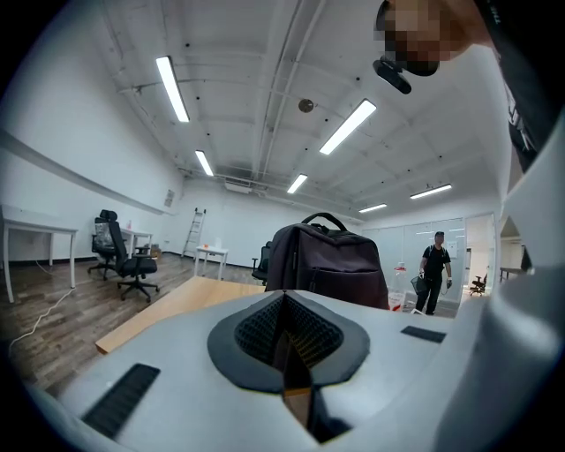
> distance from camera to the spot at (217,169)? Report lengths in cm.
Close to 422.8 cm.
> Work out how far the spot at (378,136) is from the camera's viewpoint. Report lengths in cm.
Approximately 233.2 cm.
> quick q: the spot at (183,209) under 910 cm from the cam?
yes
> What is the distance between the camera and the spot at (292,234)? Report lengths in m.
Looks like 0.286 m.
